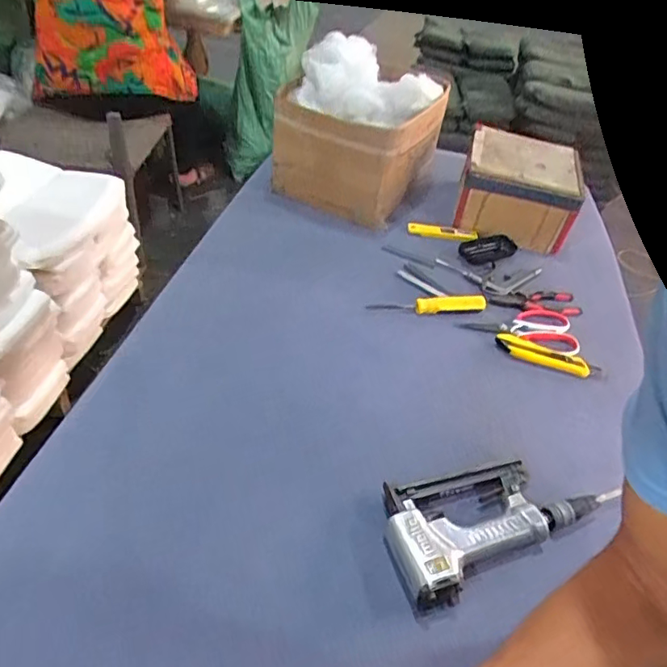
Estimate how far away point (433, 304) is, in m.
0.859
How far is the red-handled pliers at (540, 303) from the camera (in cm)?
91.6
